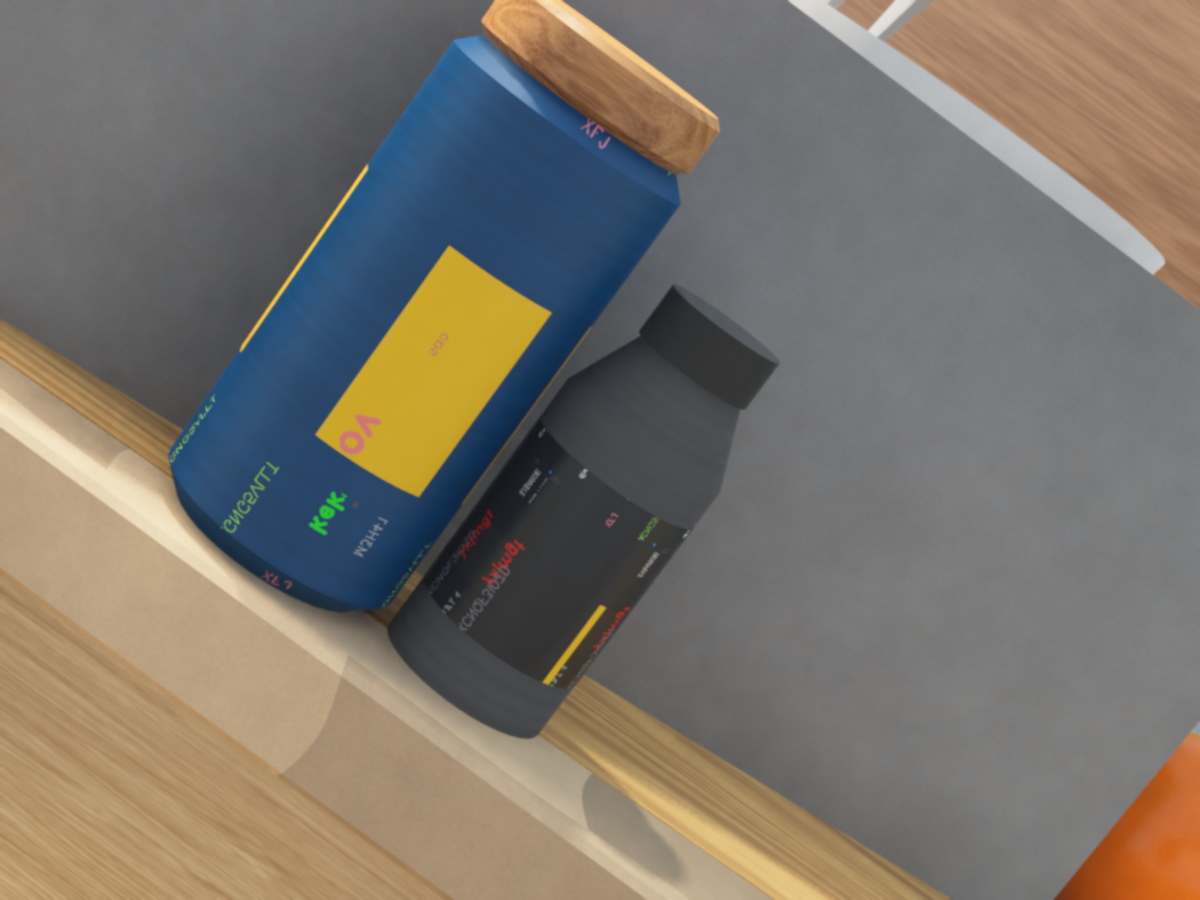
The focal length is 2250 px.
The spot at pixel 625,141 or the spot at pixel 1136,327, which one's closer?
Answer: The spot at pixel 625,141 is closer.
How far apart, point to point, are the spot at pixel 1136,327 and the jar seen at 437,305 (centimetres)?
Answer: They're about 20.4 centimeters apart.
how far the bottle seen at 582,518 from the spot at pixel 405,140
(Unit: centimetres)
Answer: They're about 9.1 centimeters apart.
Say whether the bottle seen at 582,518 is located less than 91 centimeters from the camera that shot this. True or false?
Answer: true
